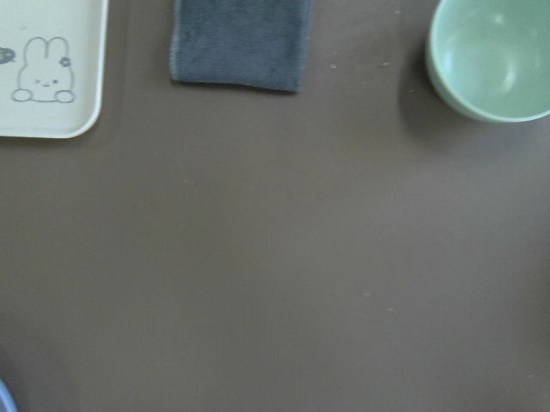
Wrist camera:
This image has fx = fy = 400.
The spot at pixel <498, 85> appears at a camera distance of 37.0 cm.
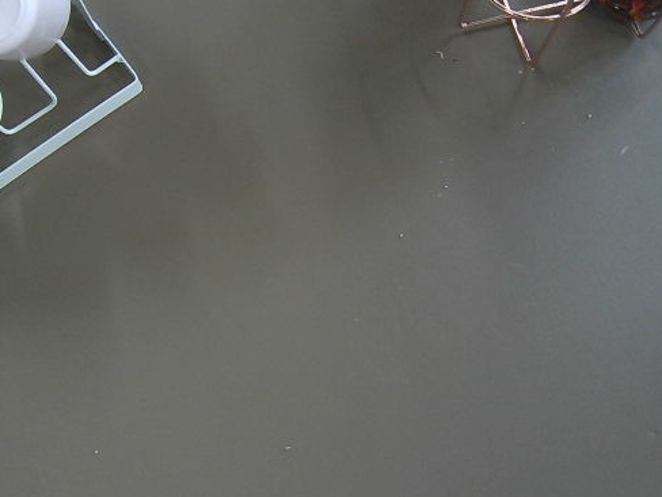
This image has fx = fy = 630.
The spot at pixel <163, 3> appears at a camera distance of 49.5 cm.
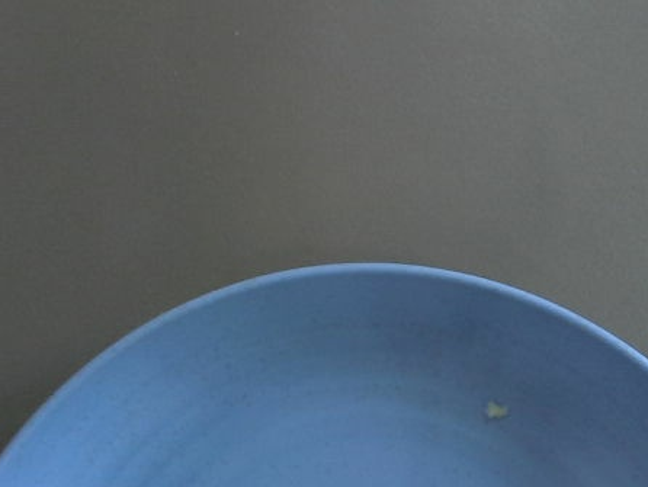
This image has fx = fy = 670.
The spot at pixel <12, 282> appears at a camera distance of 21.5 cm.
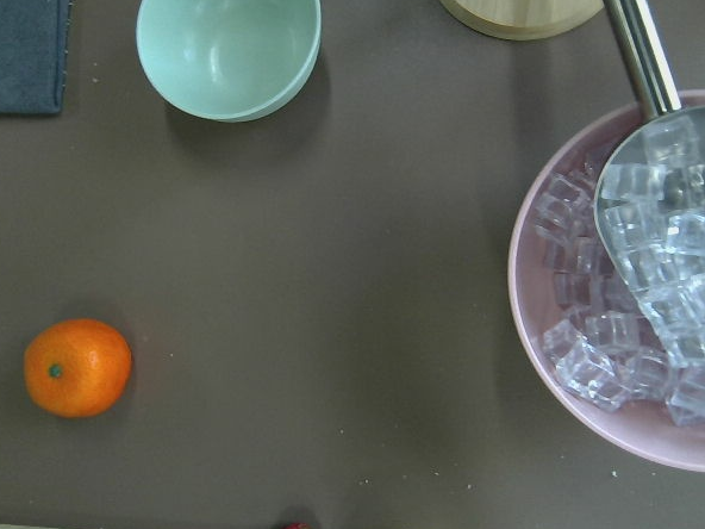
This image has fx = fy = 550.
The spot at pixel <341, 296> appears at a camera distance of 41.6 cm.
